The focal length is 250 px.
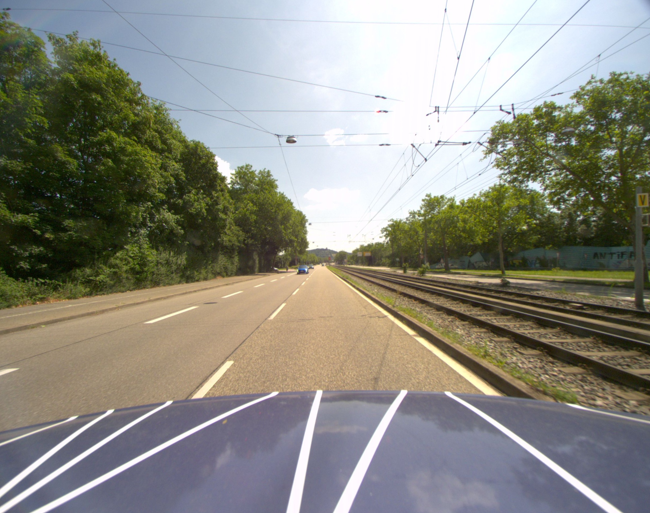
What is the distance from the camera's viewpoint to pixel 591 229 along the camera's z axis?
146 ft

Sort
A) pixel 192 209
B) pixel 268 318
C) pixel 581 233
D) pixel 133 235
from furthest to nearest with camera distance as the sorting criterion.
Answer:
pixel 581 233, pixel 192 209, pixel 133 235, pixel 268 318

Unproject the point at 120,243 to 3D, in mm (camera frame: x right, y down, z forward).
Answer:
(-12653, -785, 15182)

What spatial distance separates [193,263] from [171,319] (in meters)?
16.2

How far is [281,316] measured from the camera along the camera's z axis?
26.2 ft

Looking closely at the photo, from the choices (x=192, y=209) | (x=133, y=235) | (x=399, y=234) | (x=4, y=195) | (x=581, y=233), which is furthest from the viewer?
(x=399, y=234)

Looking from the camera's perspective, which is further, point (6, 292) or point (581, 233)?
point (581, 233)

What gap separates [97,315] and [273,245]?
147 ft

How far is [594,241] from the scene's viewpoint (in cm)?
4408

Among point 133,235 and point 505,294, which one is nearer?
point 505,294

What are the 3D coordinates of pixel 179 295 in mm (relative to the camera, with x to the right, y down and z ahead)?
(-8603, 2314, 14411)

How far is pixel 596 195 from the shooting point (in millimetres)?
16306

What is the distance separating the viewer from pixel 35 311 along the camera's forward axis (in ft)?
30.8

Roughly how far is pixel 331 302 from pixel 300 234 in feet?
159

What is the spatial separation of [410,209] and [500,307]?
45280 mm

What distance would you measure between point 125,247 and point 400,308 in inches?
652

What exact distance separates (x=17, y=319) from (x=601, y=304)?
19764 millimetres

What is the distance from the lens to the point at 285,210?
137 ft

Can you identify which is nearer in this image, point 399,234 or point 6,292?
point 6,292

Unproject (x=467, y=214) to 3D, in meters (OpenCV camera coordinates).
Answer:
(17.60, -5.17, 31.61)

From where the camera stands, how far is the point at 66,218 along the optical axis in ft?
44.5

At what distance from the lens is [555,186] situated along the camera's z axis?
791 inches

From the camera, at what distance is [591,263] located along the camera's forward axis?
42644 millimetres
